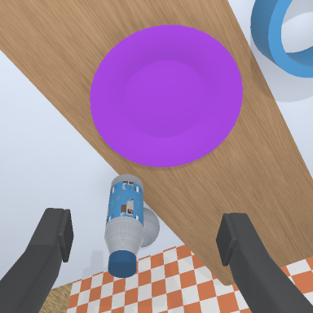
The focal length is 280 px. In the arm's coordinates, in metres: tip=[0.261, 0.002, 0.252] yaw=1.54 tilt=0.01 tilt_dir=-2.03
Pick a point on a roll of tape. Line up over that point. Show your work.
Roll of tape: at (306, 59)
Going straight down, the gripper lands at: (142, 70)
Offset right in the picture ≈ 0.160 m
Offset up in the picture ≈ 0.024 m
Picture right, in the arm's axes = (cos(yaw), sin(yaw)) = (cos(1.54), sin(1.54)) = (0.031, 1.000)
Picture up, in the arm's axes = (-sin(yaw), cos(yaw)) = (-1.000, 0.031)
Move = offset right × picture right + offset up × picture up = 0.160 × (0.031, 1.000) + 0.024 × (-1.000, 0.031) = (-0.019, 0.161) m
Goal = tip + move = (0.261, 0.002) + (-0.019, 0.161) = (0.242, 0.163) m
Length of the move = √((-0.019)² + 0.161²) = 0.162 m
Lined up already (within 0.02 m)? 0.162 ≥ 0.02, so no
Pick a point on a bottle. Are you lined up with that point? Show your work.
Bottle: at (124, 225)
Going straight down, the gripper lands at: (142, 70)
Offset right in the picture ≈ -0.013 m
Offset up in the picture ≈ -0.145 m
Picture right, in the arm's axes = (cos(yaw), sin(yaw)) = (cos(1.54), sin(1.54)) = (0.031, 1.000)
Picture up, in the arm's axes = (-sin(yaw), cos(yaw)) = (-1.000, 0.031)
Move = offset right × picture right + offset up × picture up = -0.013 × (0.031, 1.000) + (-0.145) × (-1.000, 0.031) = (0.145, -0.017) m
Goal = tip + move = (0.261, 0.002) + (0.145, -0.017) = (0.406, -0.015) m
Length of the move = √(0.145² + (-0.017)²) = 0.146 m
Lined up (within 0.02 m)? 0.146 ≥ 0.02, so no
